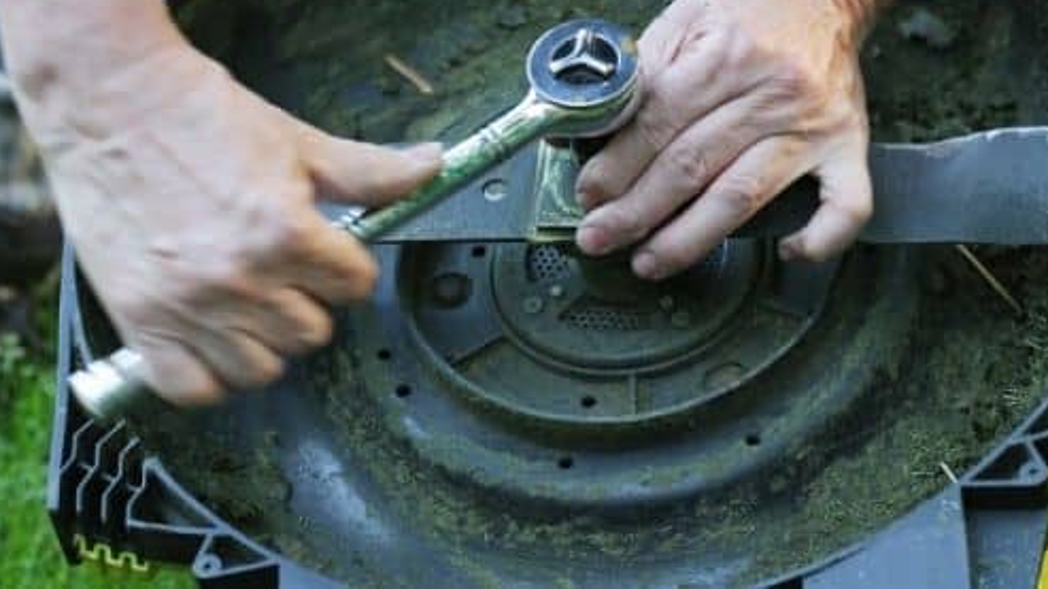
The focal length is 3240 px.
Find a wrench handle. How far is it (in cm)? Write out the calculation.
Position in the image: (366, 226)
Edge pixels: (81, 405), (553, 107)
Size in the image = √((553 − 81)² + (405 − 107)²) = 558 px
True size ≈ 21.2 cm
Distance from the camera = focal length × true size ÷ size in the image = 3240 × 21.2 ÷ 558 = 123.1 cm
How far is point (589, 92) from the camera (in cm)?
124.0
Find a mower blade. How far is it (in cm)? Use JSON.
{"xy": [900, 183], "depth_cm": 130.6}
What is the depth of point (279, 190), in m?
1.165
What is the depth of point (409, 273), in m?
1.373
